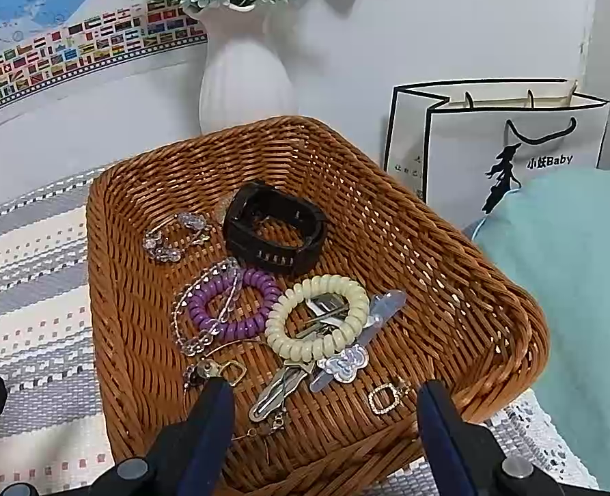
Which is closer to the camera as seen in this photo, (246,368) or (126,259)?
(246,368)

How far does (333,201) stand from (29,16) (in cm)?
36.9

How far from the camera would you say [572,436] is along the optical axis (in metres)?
0.185

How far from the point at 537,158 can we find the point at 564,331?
0.359 metres

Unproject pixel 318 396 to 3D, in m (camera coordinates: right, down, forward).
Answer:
(0.006, 0.074, 0.201)

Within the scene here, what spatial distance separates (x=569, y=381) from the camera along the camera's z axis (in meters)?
0.206

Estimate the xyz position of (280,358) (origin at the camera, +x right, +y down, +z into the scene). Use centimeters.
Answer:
(-1.3, 5.6, 21.0)

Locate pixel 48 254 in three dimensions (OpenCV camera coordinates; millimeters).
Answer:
(-242, 2, 343)

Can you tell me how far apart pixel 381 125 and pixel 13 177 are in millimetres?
464

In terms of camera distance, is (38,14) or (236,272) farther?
(38,14)

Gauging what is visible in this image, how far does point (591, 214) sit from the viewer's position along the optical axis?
0.875 feet

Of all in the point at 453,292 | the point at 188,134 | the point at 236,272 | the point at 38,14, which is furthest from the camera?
the point at 188,134

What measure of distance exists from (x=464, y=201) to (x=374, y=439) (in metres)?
0.435

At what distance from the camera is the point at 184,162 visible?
329mm

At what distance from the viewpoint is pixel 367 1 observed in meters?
0.422

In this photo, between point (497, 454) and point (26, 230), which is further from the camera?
point (26, 230)

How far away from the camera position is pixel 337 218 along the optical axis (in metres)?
0.299

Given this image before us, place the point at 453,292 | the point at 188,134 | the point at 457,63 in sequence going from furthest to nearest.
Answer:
the point at 457,63, the point at 188,134, the point at 453,292

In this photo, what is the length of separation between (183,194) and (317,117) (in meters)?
0.226

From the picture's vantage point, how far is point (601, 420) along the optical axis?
18.5 centimetres

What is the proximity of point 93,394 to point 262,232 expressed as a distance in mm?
163

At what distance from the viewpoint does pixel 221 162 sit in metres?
0.342

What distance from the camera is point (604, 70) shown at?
0.519 metres
